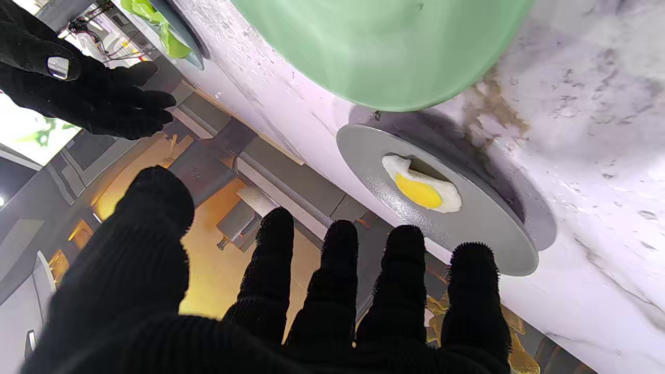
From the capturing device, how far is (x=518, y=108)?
0.120 meters

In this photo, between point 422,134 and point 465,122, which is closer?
point 465,122

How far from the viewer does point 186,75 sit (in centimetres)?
90.5

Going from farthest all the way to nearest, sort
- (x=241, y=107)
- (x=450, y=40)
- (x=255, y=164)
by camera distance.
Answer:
1. (x=255, y=164)
2. (x=241, y=107)
3. (x=450, y=40)

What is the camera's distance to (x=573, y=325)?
27.5 centimetres

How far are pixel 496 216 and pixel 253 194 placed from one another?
0.582m

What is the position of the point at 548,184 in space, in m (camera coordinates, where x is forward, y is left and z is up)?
(0.144, -0.116, 0.005)

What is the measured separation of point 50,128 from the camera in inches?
81.98

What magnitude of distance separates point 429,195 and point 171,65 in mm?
1068

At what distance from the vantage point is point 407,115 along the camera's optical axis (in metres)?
0.185

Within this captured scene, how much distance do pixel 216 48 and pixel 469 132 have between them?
38.0cm

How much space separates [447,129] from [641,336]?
211 millimetres

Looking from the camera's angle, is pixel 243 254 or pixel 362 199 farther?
pixel 243 254

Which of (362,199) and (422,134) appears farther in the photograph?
(362,199)

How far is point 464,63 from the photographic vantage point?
3.84 inches

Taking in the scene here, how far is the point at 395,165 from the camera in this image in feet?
0.782

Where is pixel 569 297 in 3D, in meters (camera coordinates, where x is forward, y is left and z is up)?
(0.231, -0.205, -0.085)

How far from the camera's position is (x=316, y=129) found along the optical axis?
1.245ft

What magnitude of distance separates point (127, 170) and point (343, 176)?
27.90 inches

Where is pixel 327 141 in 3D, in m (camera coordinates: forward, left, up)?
(0.389, -0.008, 0.072)

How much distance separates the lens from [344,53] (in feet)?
0.515

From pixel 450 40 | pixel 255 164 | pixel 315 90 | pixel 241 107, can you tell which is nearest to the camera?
pixel 450 40

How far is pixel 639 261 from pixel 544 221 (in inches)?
1.72
